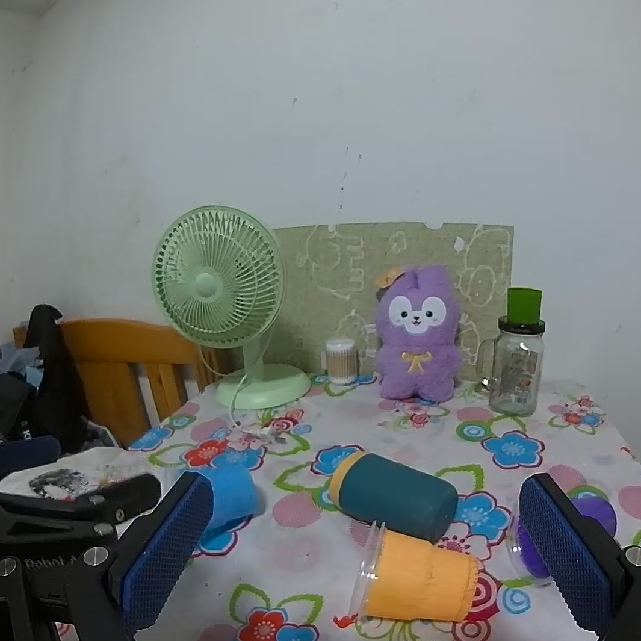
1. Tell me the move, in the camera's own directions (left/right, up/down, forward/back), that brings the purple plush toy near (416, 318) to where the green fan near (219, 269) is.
left by 28.4 centimetres, then up by 5.9 centimetres, then back by 10.1 centimetres
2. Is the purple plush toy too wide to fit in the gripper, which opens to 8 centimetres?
yes
